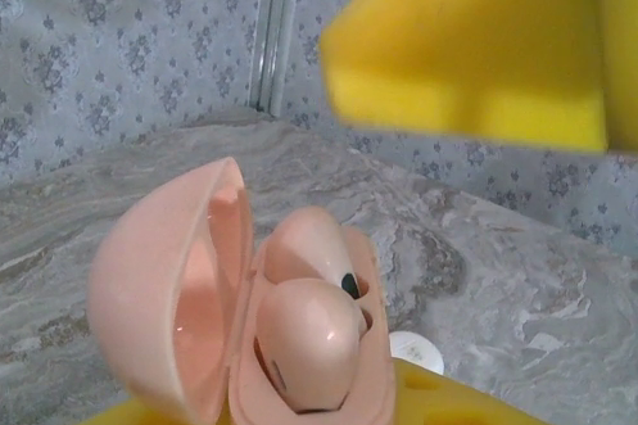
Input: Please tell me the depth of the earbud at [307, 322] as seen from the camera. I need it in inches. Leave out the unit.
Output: 2.2
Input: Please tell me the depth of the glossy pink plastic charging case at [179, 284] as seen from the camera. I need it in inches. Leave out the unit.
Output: 2.2
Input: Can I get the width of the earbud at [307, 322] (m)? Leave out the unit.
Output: 0.012
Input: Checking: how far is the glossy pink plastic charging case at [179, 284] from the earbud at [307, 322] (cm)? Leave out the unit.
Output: 1.5
